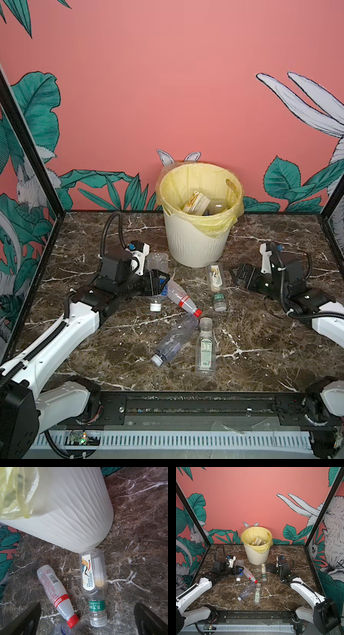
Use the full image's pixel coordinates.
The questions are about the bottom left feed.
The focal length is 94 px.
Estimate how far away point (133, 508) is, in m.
0.274
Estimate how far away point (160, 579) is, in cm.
19.8
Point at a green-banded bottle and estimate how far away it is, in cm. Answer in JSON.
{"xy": [93, 577], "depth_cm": 21.4}
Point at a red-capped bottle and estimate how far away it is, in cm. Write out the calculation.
Pixel: (53, 587)
Edge pixels: (42, 565), (73, 626)
Apparent span = √((73 - 42)² + (626 - 565)²) = 68 px
True span ≈ 20.1 cm
Depth = focal length × true span / apparent span = 94 × 20.1 / 68 = 27.8 cm
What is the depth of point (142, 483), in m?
0.280
